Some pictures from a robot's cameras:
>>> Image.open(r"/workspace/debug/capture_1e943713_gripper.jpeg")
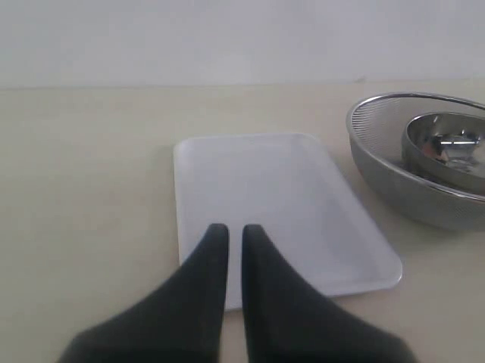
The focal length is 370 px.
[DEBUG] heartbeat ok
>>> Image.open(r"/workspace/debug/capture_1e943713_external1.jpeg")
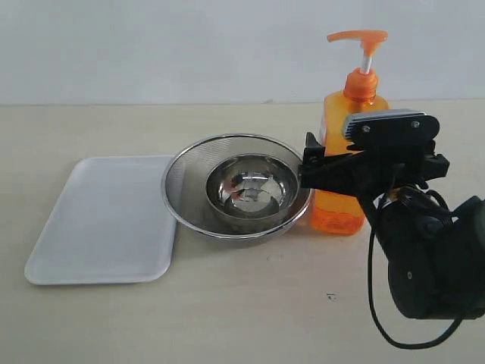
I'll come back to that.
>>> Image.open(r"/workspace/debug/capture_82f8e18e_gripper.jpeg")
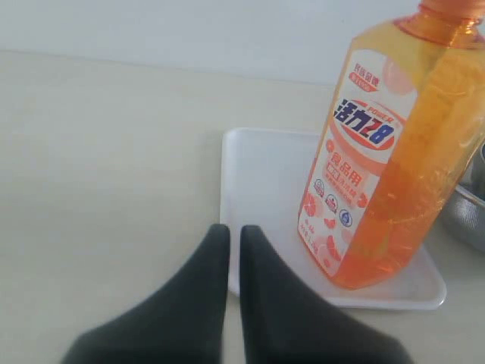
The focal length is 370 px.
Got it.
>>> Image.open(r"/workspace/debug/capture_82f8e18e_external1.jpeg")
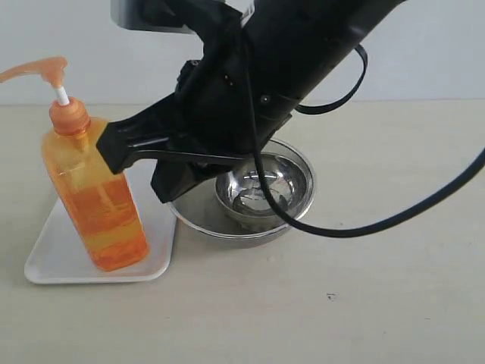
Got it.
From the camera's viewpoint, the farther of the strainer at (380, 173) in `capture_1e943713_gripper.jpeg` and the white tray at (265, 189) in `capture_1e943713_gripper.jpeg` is the white tray.
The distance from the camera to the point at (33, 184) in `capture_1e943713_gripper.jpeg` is 41.9 centimeters.
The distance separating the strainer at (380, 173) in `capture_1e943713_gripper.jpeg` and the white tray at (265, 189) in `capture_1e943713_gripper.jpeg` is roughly 12.8 centimeters.
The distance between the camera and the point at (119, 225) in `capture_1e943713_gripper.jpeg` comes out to 37.1 centimeters.
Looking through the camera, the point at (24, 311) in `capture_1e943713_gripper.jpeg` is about 29.0 centimeters away.
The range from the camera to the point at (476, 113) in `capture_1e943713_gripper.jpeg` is 46.1 centimeters.
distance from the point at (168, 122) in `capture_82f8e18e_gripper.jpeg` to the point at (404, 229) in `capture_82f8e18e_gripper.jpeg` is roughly 33.2 centimeters
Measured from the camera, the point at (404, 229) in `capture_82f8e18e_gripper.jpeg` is 27.8 centimeters away.
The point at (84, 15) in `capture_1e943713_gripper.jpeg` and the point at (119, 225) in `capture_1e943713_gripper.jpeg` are 37.4 centimeters apart.
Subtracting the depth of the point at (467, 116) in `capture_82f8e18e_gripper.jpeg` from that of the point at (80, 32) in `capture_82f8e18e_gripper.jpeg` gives 39.3 centimeters.
